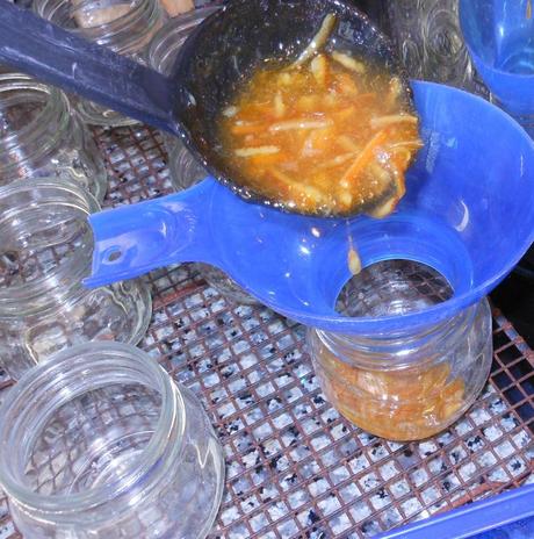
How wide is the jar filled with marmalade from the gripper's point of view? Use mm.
roughly 78 millimetres
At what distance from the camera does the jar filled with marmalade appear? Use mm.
Somewhere near 587 millimetres.
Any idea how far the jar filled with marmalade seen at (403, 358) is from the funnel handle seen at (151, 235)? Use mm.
About 123 millimetres apart.
